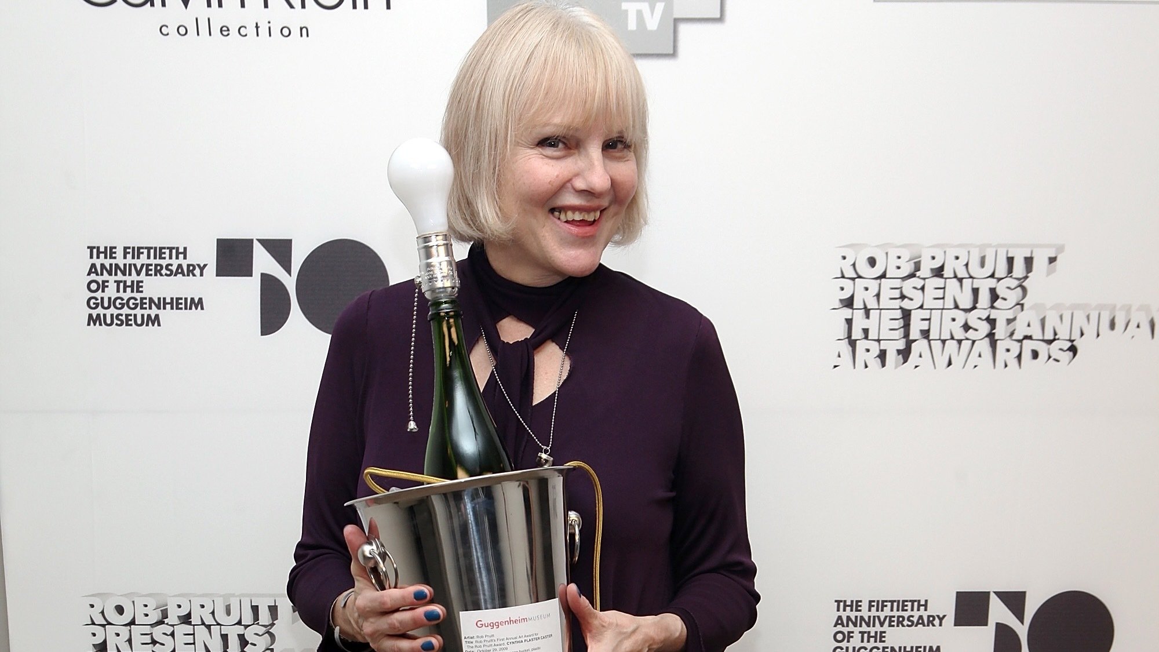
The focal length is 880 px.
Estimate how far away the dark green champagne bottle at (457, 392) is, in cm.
79.1
